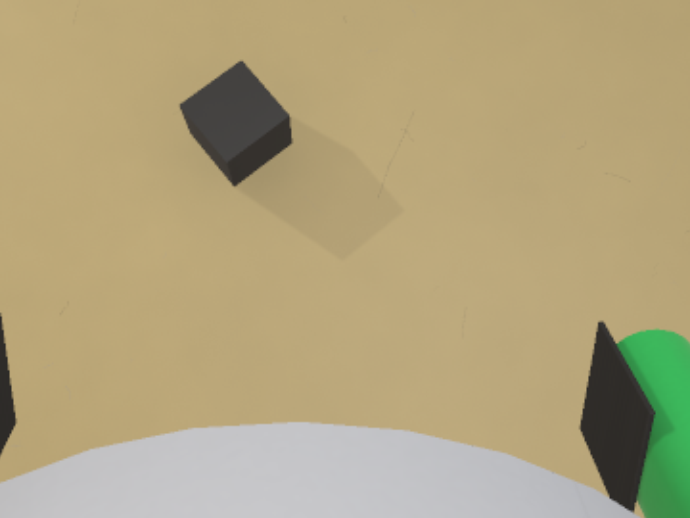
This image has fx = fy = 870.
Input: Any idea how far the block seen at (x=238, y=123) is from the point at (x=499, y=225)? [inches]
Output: Roughly 4.7 in
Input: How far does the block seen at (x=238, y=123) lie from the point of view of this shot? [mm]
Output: Roughly 349 mm
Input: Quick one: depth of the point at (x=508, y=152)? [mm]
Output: Roughly 384 mm
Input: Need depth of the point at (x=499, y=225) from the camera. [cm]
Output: Roughly 37.6 cm
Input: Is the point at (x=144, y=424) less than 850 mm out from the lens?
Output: Yes
